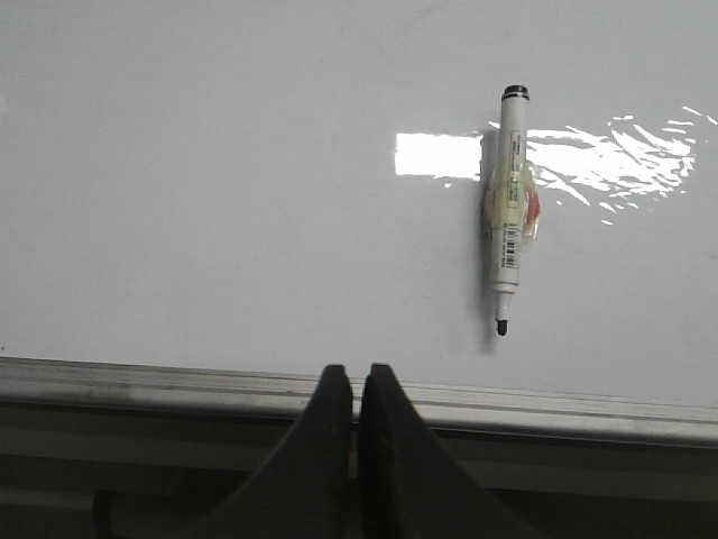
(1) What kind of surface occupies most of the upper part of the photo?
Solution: A glossy, pale whiteboard-like surface.
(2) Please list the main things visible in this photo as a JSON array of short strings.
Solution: ["white marker with a black tip", "glossy pale board", "metallic edge", "dark gripper fingers"]
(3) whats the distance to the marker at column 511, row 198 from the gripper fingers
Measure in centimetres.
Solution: 20.2 centimetres
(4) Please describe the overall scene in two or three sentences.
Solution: A white marker with a black tip pointing downward is held against a glossy, pale board by what appears to be clear tape, with something reddish beside it. Bright light reflects off the board around the marker, and a metallic edge runs along the board's bottom. Two dark gripper fingers extend into view from the lower edge of the photo.
